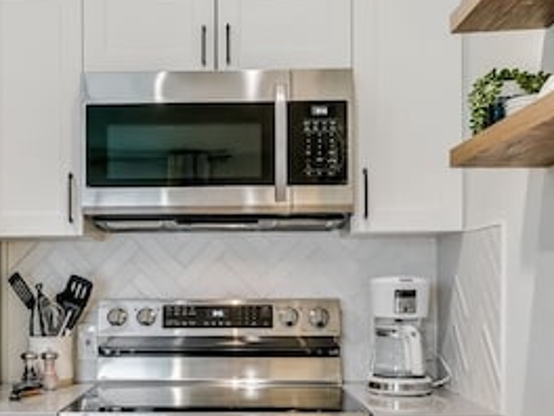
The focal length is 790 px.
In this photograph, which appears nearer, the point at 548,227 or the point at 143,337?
the point at 548,227

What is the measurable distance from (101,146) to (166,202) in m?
0.27

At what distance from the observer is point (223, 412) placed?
2.18m

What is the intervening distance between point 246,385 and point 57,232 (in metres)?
0.83

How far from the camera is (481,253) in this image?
230 centimetres

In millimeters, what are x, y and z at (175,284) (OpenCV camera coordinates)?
(-368, 277, 2791)

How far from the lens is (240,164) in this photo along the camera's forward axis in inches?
95.8

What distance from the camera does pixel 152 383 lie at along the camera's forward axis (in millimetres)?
2674

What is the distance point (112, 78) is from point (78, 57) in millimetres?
195

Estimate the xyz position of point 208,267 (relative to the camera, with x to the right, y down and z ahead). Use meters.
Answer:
(-0.25, 0.22, 2.80)

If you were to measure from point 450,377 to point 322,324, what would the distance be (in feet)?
1.52

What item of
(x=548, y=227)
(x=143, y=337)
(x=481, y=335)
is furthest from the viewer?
(x=143, y=337)

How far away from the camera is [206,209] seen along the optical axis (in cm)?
241

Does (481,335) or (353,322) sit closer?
(481,335)

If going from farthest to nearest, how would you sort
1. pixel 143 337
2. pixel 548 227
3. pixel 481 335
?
pixel 143 337
pixel 481 335
pixel 548 227

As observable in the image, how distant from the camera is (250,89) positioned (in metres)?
2.45

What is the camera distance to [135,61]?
2.55 m

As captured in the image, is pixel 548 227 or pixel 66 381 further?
pixel 66 381

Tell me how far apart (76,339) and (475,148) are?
1.70 m

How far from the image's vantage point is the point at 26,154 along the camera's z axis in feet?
8.22

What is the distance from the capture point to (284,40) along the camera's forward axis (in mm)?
2588

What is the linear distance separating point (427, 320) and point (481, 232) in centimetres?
57

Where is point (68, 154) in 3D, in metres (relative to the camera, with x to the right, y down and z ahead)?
(-0.68, -0.17, 2.51)
